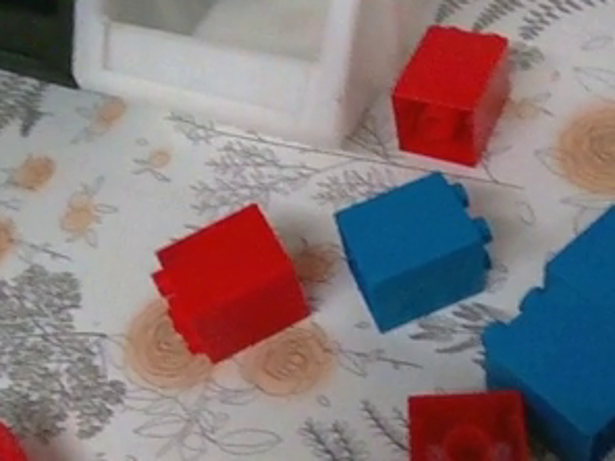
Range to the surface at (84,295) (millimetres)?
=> 307 millimetres.
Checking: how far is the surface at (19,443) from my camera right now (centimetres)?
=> Looks like 27.5 centimetres.
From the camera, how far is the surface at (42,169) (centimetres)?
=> The surface at (42,169) sits about 35.3 centimetres away.
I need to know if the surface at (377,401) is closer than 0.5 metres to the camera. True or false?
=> True.
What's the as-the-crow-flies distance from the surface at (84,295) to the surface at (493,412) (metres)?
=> The distance is about 0.161 metres.
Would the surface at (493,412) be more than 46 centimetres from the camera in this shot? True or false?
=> False.
